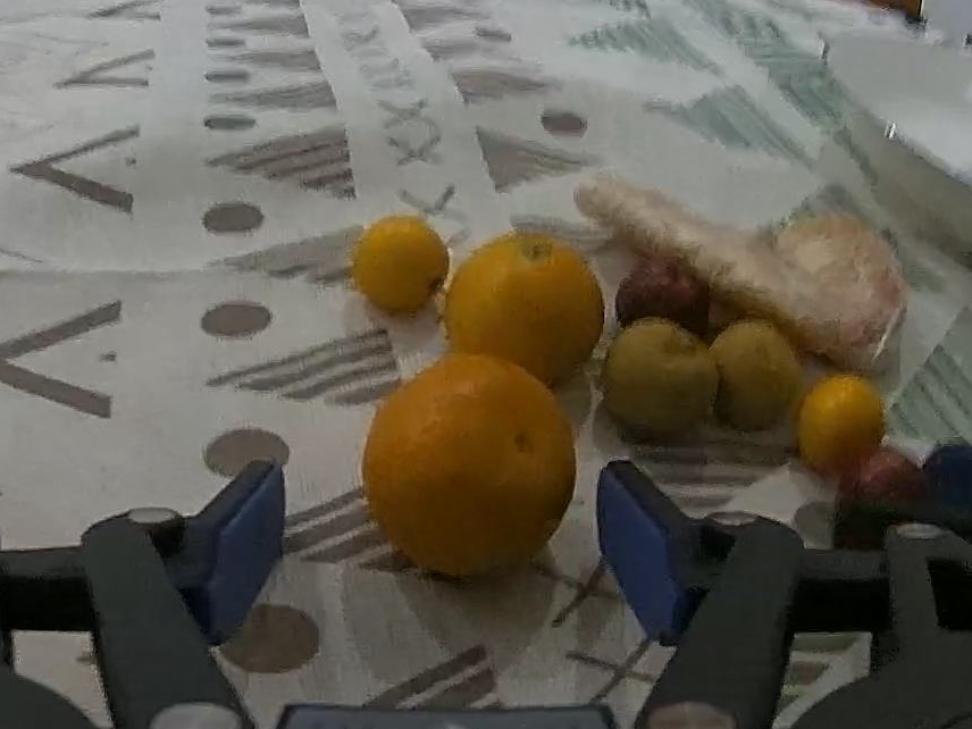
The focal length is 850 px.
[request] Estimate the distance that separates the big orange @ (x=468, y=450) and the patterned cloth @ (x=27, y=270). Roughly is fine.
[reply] 6 inches
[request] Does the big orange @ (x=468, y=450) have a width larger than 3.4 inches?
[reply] No
